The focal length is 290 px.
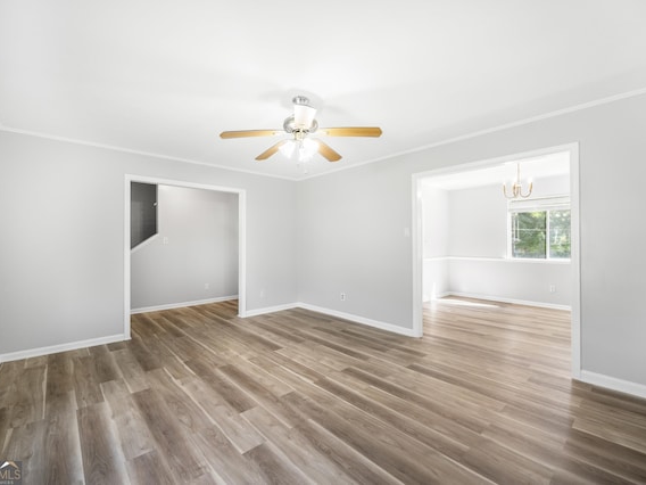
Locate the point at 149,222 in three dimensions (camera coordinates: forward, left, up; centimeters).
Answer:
(567, 349, 40)

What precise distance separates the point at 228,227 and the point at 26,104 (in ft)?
13.5

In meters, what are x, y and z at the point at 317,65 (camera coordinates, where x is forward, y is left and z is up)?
(2.02, 0.04, 1.24)

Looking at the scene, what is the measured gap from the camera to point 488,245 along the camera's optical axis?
6.78 metres

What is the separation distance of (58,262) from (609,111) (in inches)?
231

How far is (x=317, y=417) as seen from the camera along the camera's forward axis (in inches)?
83.7

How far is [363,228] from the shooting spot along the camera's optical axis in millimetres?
4653

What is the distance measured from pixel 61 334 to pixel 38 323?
26 centimetres

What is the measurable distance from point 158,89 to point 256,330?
10.5ft

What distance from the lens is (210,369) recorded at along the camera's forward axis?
291 centimetres

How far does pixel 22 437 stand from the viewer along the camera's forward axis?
1.83m

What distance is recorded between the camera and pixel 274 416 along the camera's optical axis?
7.00 ft

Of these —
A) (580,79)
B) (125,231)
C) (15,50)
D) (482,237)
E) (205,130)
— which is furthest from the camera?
(482,237)

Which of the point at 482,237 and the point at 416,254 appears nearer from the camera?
the point at 416,254

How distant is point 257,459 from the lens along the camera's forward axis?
1.70 metres

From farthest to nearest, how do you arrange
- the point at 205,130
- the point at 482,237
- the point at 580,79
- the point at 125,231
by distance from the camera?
the point at 482,237 > the point at 125,231 > the point at 205,130 > the point at 580,79

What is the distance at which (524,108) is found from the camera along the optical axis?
278 centimetres

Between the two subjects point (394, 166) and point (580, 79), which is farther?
point (394, 166)

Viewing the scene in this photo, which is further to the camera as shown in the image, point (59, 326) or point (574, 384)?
point (59, 326)

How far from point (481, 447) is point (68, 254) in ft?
14.7

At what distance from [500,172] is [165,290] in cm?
677

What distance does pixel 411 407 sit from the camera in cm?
227

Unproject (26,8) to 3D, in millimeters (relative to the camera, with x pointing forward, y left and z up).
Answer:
(1483, 1580, 1244)
